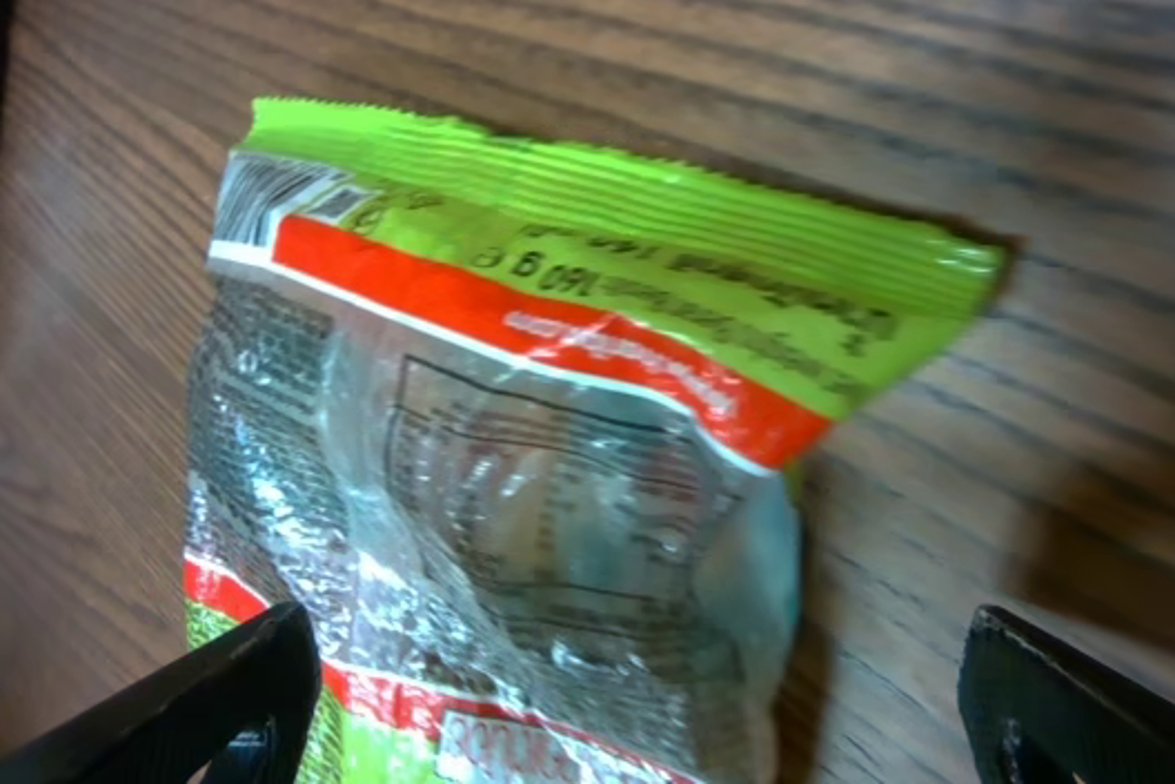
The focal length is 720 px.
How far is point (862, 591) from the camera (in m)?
0.117
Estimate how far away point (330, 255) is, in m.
0.112
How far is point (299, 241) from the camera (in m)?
0.116
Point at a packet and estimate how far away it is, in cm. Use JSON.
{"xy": [539, 341], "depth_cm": 9.4}
